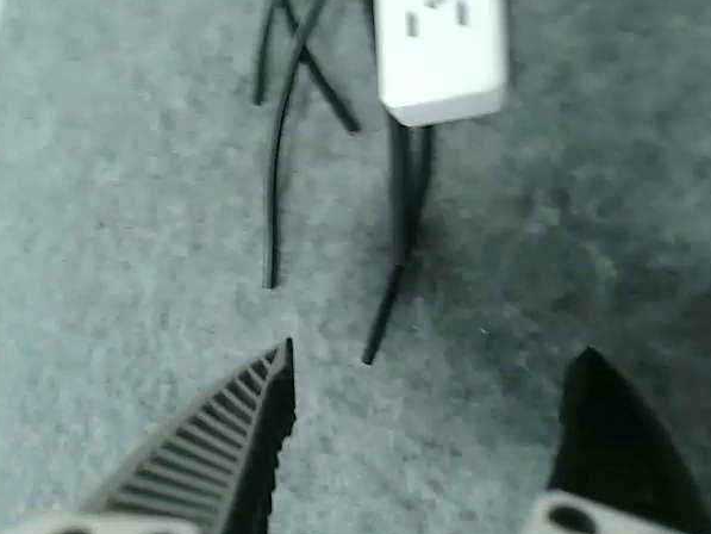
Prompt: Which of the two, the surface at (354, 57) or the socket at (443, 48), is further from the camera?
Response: The surface at (354, 57).

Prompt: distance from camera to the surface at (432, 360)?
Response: 15.3 cm.

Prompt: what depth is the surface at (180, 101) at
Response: 23.0 cm.

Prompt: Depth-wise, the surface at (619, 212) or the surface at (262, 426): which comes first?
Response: The surface at (262, 426).

